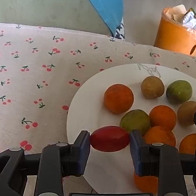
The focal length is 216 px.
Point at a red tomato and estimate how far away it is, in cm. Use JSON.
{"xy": [110, 138], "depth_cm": 13.7}
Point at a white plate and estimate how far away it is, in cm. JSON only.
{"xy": [80, 115], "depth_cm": 21.1}
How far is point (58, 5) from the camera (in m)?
0.302
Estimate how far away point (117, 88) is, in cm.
22.6
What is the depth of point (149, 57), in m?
0.329
